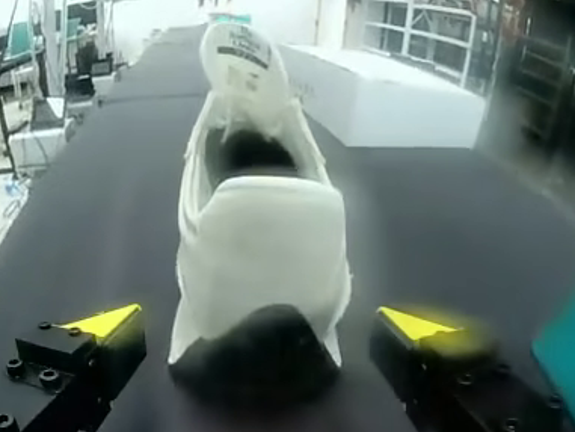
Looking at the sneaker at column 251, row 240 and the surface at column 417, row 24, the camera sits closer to the sneaker at column 251, row 240.
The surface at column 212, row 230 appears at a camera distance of 100 millimetres.
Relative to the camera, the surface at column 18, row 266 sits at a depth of 183 millimetres.
